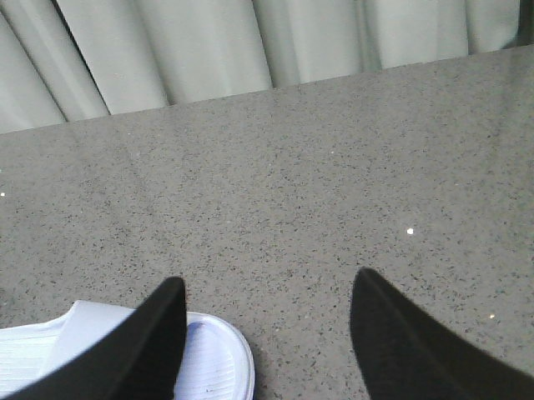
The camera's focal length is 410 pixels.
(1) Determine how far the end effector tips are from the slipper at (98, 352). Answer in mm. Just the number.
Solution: 52
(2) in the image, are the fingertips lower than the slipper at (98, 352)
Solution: no
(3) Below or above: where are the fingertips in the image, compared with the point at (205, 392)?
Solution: above
